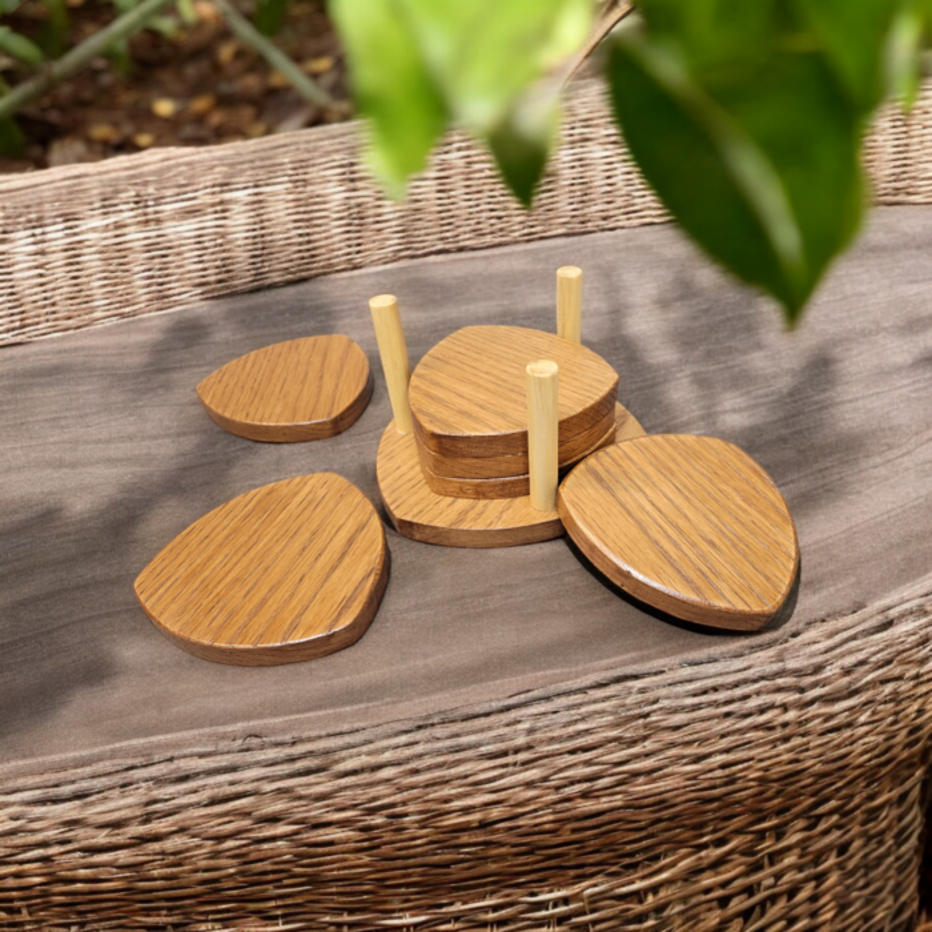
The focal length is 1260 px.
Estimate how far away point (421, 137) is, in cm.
24.5
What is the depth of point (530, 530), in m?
0.588
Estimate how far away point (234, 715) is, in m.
0.525
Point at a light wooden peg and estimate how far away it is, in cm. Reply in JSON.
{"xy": [542, 433], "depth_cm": 55.2}
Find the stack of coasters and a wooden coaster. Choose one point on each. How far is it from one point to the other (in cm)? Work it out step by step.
Stack of coasters: pixel (497, 409), depth: about 59.1 cm
Wooden coaster: pixel (270, 574), depth: about 57.3 cm
Offset across the image: about 12.8 cm
Depth offset = 59.1 - 57.3 = 1.8 cm
Total distance = sqrt(offset across the image^2 + depth offset^2) = sqrt(12.8^2 + 1.8^2) = 12.9 cm
